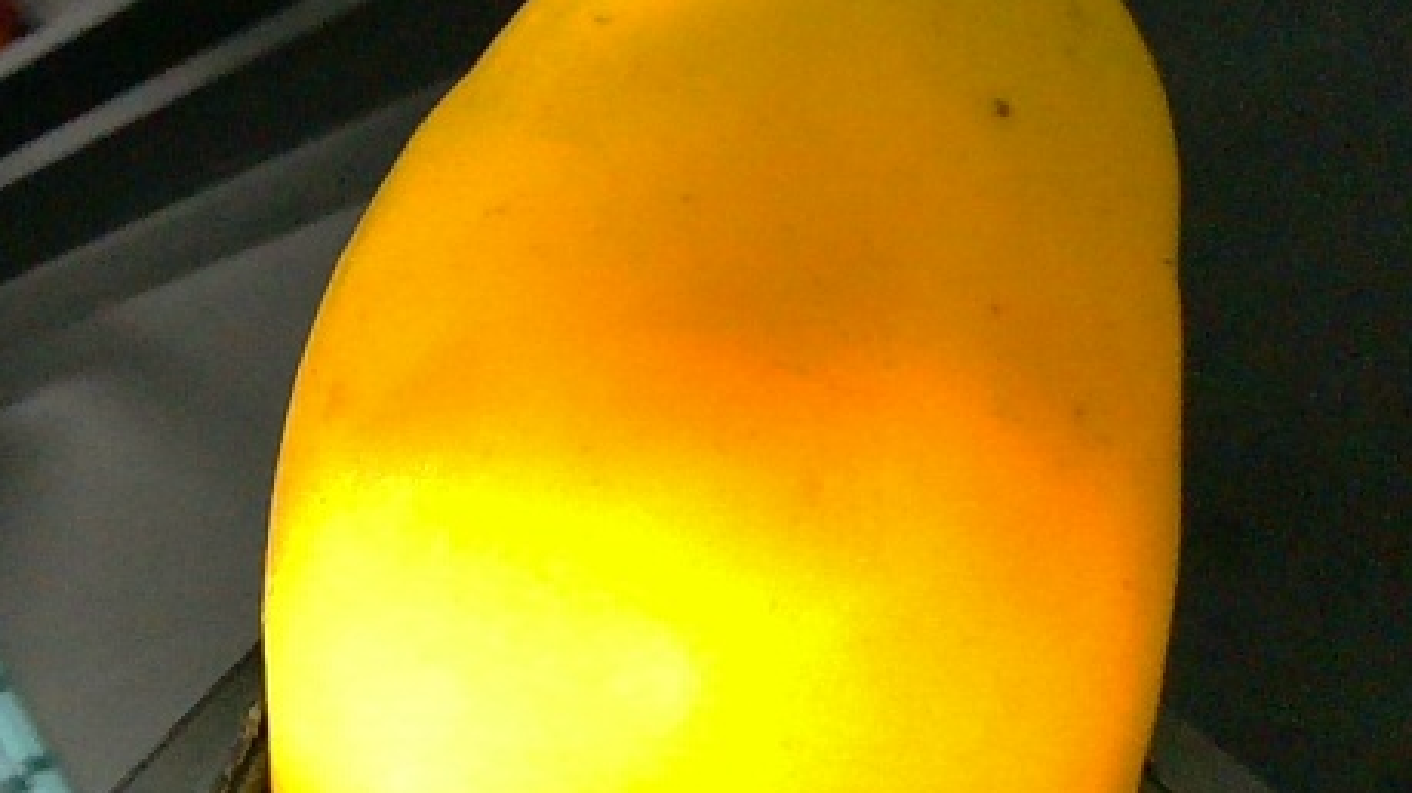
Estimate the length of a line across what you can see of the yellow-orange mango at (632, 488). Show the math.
Actual size ≈ 5.6 cm
Edges: (275, 488), (1179, 488)
Size in pixels = 1179 − 275 = 904 px
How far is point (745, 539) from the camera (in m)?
0.066
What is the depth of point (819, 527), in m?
0.066
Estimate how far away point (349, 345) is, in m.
0.078
